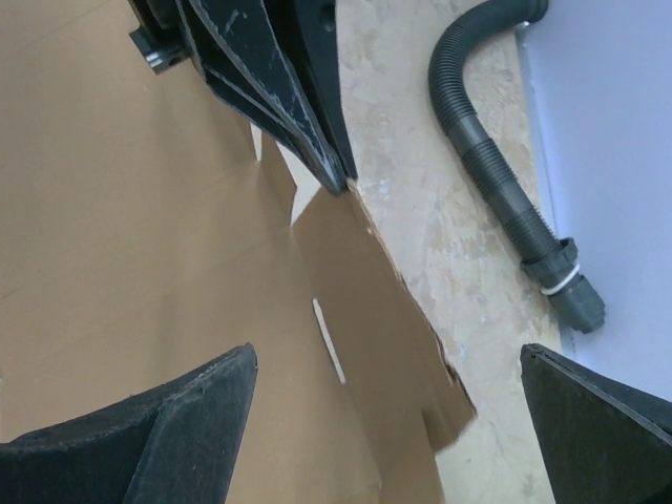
> how much do we shift the wrist sideways to center the fingers on the black corrugated hose
Report lengths in inches. Use signs: + is right.
7.2
> Teleop check — nudging the hand 21 inches forward, would it still be short of the black corrugated hose? Yes or no?
no
